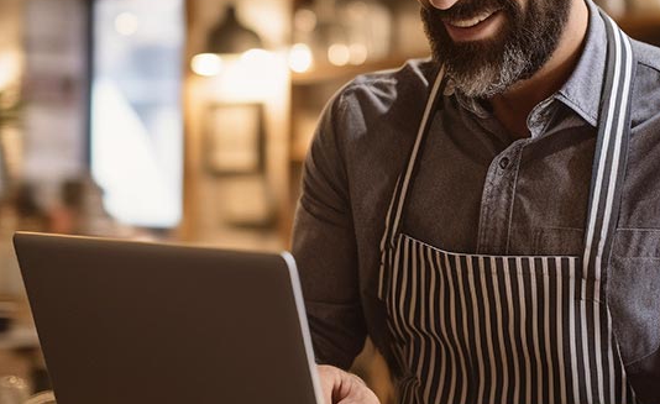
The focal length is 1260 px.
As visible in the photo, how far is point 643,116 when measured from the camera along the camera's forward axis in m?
1.46

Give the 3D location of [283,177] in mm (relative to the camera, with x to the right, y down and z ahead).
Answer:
(-195, -105, 5336)

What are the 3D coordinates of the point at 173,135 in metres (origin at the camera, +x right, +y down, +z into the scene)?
(-0.72, -0.31, 5.85)

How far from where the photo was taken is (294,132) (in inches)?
197

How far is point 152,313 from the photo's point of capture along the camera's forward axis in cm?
109

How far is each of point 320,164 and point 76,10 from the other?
4.70m

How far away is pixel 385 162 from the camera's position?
1632mm

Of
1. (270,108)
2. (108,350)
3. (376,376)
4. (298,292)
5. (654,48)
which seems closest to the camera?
(298,292)

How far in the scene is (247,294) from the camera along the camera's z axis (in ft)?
3.25

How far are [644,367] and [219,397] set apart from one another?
1.90 feet

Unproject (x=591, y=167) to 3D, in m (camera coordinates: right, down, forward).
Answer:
(0.30, -0.04, 1.46)

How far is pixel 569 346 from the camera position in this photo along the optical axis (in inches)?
55.7

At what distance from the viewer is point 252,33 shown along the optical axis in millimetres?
5161

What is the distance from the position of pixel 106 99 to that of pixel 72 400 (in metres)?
5.00

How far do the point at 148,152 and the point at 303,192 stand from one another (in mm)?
4354

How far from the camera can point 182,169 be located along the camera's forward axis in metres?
5.78

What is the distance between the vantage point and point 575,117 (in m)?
1.48

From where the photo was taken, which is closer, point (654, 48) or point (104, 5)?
point (654, 48)

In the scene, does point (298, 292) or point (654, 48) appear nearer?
point (298, 292)

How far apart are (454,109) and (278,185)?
148 inches

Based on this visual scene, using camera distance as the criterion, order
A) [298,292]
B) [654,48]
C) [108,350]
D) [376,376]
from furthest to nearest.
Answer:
1. [376,376]
2. [654,48]
3. [108,350]
4. [298,292]

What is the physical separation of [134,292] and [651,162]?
633mm

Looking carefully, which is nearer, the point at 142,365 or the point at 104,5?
the point at 142,365
